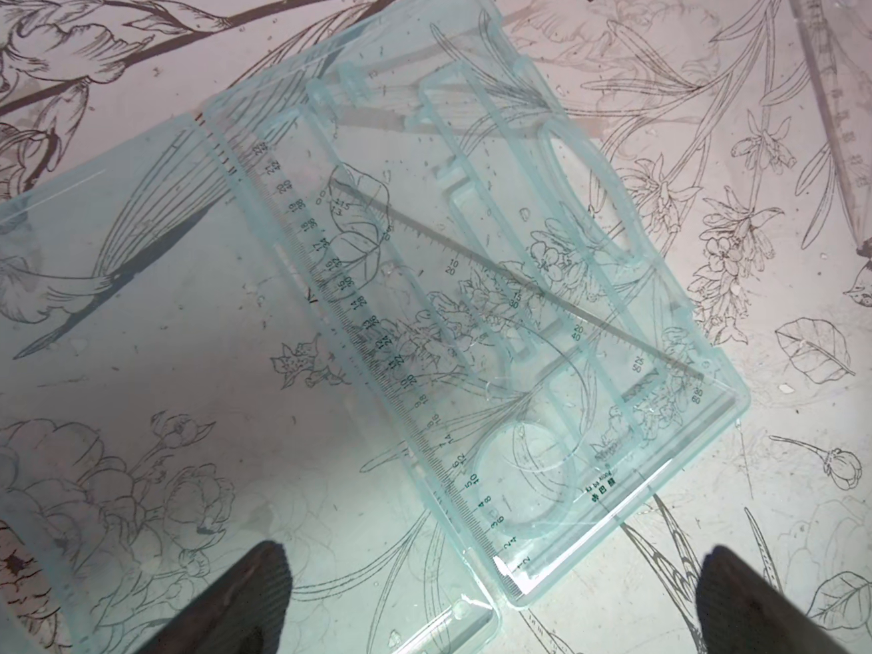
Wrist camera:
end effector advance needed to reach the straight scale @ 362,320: 4.9 inches
